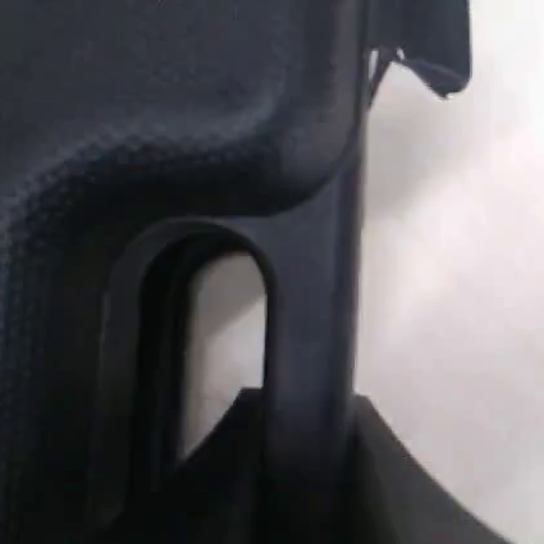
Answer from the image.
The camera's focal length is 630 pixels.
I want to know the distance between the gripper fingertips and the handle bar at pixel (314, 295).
Around 1.5 inches, I'd say.
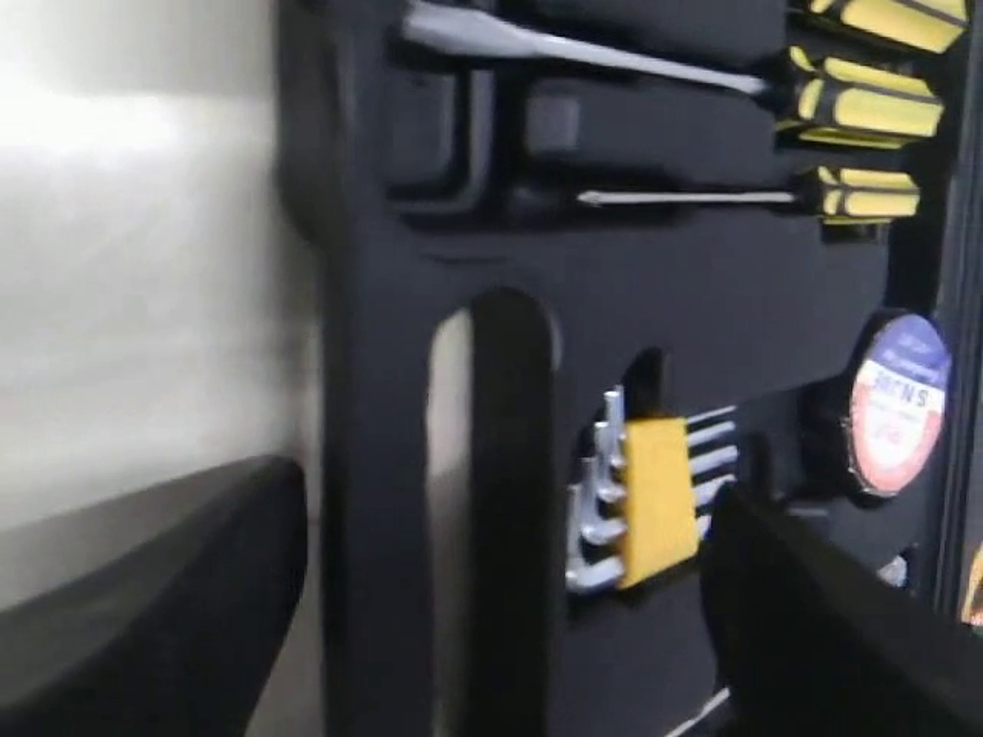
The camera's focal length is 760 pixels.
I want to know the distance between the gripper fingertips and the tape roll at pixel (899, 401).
Around 5.7 inches, I'd say.
